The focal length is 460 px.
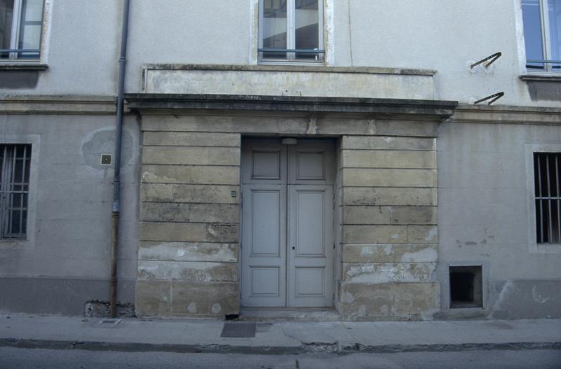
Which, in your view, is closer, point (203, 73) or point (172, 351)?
point (172, 351)

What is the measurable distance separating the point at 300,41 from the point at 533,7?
14.4 ft

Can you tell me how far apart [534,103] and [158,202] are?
263 inches

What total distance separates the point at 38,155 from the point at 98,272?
2193mm

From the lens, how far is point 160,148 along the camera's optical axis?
7430 millimetres

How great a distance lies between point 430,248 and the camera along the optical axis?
296 inches

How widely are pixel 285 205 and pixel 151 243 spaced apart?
2.32 m

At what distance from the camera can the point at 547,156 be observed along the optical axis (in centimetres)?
808

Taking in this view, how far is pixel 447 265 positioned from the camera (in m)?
7.59

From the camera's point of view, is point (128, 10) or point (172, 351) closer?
point (172, 351)

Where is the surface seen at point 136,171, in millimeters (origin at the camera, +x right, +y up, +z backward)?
(-2368, 219, -7496)

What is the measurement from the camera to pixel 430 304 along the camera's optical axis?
7.41 m

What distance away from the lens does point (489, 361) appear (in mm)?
5812

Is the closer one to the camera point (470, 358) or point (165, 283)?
point (470, 358)

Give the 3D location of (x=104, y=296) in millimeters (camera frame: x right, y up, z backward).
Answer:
(-2826, -1798, -7309)

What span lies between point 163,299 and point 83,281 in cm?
135

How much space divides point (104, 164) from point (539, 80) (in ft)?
25.1

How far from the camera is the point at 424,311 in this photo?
291 inches

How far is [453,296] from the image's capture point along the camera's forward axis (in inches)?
313

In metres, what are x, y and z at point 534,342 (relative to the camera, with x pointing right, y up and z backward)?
(3.55, -2.21, -6.37)

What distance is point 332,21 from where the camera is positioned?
7.81 metres
